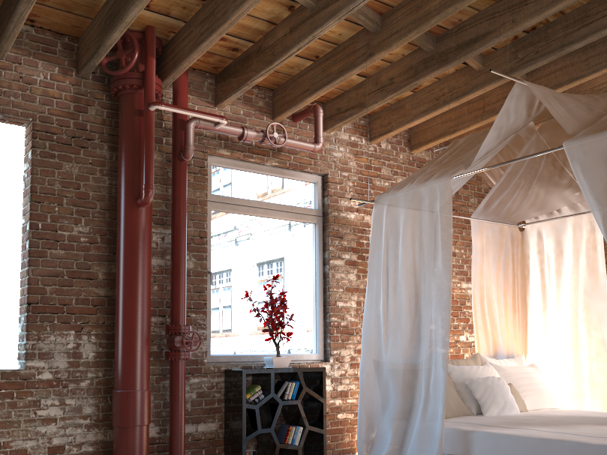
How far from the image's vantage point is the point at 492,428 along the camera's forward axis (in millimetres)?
4061

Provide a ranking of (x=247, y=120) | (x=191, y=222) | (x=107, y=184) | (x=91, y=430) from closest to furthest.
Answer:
(x=91, y=430) → (x=107, y=184) → (x=191, y=222) → (x=247, y=120)

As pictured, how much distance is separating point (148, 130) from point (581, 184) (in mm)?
2962

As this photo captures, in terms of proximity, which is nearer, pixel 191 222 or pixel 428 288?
pixel 428 288

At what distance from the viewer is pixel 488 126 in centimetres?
711

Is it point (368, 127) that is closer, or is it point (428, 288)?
point (428, 288)

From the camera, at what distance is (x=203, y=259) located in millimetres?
5513

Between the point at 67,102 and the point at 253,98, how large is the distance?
168 cm

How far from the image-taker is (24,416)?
177 inches

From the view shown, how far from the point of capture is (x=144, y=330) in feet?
15.7

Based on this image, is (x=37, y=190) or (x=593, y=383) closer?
(x=37, y=190)

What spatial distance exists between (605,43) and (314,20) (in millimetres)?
2476

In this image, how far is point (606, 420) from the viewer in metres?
4.27

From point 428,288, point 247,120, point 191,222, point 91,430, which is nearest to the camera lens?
point 428,288

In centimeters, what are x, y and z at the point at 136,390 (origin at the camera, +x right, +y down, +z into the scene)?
(-120, 117, 467)

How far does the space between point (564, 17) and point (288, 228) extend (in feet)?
9.27

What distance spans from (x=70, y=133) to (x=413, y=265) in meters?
2.72

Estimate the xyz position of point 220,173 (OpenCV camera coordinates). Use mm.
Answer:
(-723, -467, 5859)

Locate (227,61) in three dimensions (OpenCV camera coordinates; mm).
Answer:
(-632, -1367, 5630)

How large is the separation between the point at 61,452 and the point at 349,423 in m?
2.67

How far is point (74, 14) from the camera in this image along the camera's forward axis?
4.87 metres

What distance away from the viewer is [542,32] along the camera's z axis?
5.29 meters

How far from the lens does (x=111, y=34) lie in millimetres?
4602
